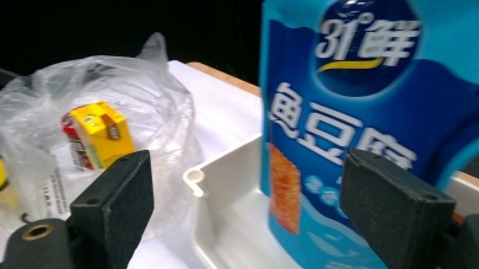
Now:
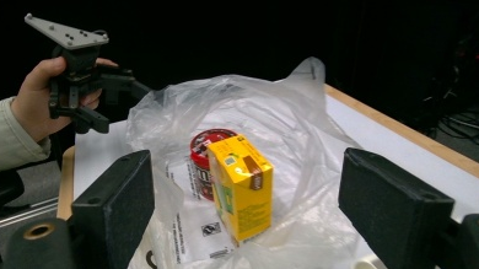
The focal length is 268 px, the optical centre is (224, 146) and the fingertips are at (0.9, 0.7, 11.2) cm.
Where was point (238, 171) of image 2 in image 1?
[93, 125]
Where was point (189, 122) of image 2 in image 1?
[61, 100]
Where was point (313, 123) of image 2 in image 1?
[166, 85]
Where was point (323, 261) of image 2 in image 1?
[177, 177]
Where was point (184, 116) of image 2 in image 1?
[55, 94]
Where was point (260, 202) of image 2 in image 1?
[124, 151]
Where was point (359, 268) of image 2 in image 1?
[190, 174]
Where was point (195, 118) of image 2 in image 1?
[67, 95]
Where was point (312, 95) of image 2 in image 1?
[161, 62]
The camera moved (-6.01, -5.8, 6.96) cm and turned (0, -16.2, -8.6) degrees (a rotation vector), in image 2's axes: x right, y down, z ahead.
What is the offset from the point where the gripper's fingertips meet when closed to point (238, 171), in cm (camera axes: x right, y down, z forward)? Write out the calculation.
Same point in image 1: (93, 125)
Lens distortion: small
With the camera's turn undone = (93, 125) rotated by (0, 16.2, 8.6) degrees = (181, 115)
Parallax in x = 181 - 238 = -57 px
Pixels from centre = 181 - 224 = -43 px
Depth = (focal length * move right - pixels from centre * move ahead) / parallax = (268 * (-6.01) - (-43) * 6.96) / (-57) = (-1610.68 - (-299.28)) / (-57) = -1311.4 / (-57) = 23.0 cm
Right of the camera = (x - centre x) * depth / focal length = (238 - 224) * 23.0 / 268 = 1.2 cm
Down from the camera = (y - centre y) * depth / focal length = (171 - 146) * 23.0 / 268 = 2.1 cm
From the fingertips = (right, down, depth) - fingertips = (1.2, 2.1, 23.0) - (0.9, 0.7, 11.2) = (0.3, 1.4, 11.8) cm
Is that point where the fingertips would close? no
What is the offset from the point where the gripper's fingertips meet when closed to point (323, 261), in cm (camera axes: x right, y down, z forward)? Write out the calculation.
Same point in image 1: (177, 177)
Lens distortion: small
With the camera's turn undone = (177, 177) rotated by (0, 16.2, 8.6) degrees = (249, 175)
Parallax in y = 175 - 261 = -86 px
Pixels from centre = 175 - 146 = 29 px
Depth = (focal length * move down - pixels from centre * move ahead) / parallax = (268 * (-5.8) - 29 * 6.96) / (-86) = (-1554.4 - 201.84) / (-86) = -1756.24 / (-86) = 20.4 cm
Right of the camera = (x - centre x) * depth / focal length = (323 - 224) * 20.4 / 268 = 7.5 cm
Down from the camera = (y - centre y) * depth / focal length = (261 - 146) * 20.4 / 268 = 8.8 cm
From the fingertips = (right, down, depth) - fingertips = (7.5, 8.8, 20.4) - (0.9, 0.7, 11.2) = (6.6, 8.1, 9.2) cm
Is that point where the fingertips would close? no
